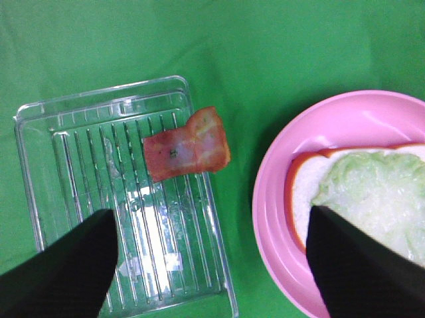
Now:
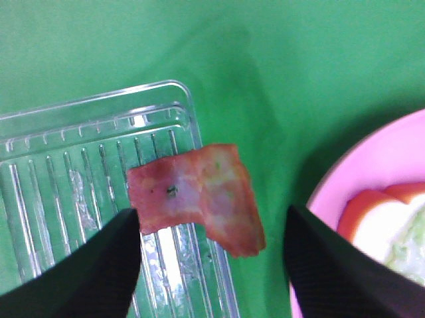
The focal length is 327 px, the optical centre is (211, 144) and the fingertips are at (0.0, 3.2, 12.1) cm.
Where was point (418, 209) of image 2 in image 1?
[335, 161]
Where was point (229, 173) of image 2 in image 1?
[211, 122]
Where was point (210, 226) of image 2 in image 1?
[200, 163]
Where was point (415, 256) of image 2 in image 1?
[333, 191]
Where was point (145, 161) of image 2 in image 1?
[155, 133]
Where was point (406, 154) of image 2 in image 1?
[331, 127]
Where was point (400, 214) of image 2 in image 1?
[323, 164]
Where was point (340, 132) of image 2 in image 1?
[287, 112]
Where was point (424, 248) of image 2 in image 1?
[339, 185]
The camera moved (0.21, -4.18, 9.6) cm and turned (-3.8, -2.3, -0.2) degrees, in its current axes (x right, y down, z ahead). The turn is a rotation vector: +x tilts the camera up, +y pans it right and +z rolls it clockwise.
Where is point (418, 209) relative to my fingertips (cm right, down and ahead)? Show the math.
Same point in image 1: (335, 161)
Lens distortion: small
Corrected for the turn = (335, 161) rotated by (3.8, 2.3, 0.2) degrees = (350, 140)
Shift in y = 140 − 209 = -69 px
Pixels from centre = 140 − 144 = -4 px
Depth = (focal length × move down − pixels from centre × move ahead) / shift = (327 × (-4.18) − (-4) × 9.6) / (-69) = (-1366.86 − (-38.4)) / (-69) = -1328.46 / (-69) = 19.3 cm
Right of the camera = (x − centre x) × depth / focal length = (418 − 211) × 19.3 / 327 = 12.2 cm
Down from the camera = (y − centre y) × depth / focal length = (209 − 144) × 19.3 / 327 = 3.8 cm
From the fingertips = (right, down, depth) − fingertips = (12.2, 3.8, 19.3) − (0.0, 3.2, 12.1) = (12.2, 0.6, 7.2) cm
Would the fingertips close on that exact spot? no
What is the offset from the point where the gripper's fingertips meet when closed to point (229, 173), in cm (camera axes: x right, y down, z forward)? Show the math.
Same point in image 1: (211, 122)
Lens distortion: small
Corrected for the turn = (211, 122) rotated by (3.8, 2.3, 0.2) degrees = (224, 100)
Shift in y = 100 − 173 = -73 px
Pixels from centre = 100 − 144 = -44 px
Depth = (focal length × move down − pixels from centre × move ahead) / shift = (327 × (-4.18) − (-44) × 9.6) / (-73) = (-1366.86 − (-422.4)) / (-73) = -944.46 / (-73) = 12.9 cm
Right of the camera = (x − centre x) × depth / focal length = (229 − 211) × 12.9 / 327 = 0.7 cm
Down from the camera = (y − centre y) × depth / focal length = (173 − 144) × 12.9 / 327 = 1.1 cm
From the fingertips = (right, down, depth) − fingertips = (0.7, 1.1, 12.9) − (0.0, 3.2, 12.1) = (0.7, -2.1, 0.8) cm
Would the fingertips close on that exact spot? no
